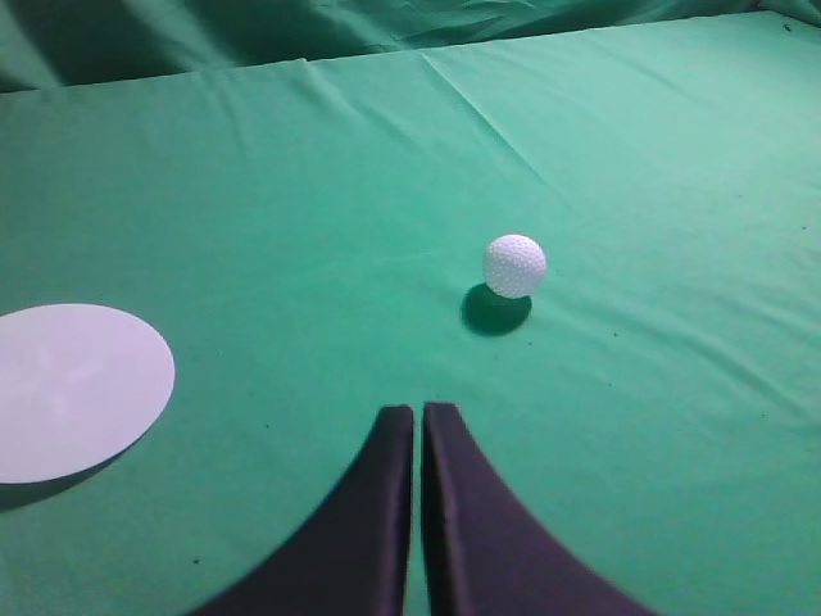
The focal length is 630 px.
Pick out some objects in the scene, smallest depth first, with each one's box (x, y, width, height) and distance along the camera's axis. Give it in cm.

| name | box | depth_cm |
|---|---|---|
| white plate | [0, 304, 174, 180] | 33.1 |
| white golf ball | [484, 235, 62, 64] | 37.6 |

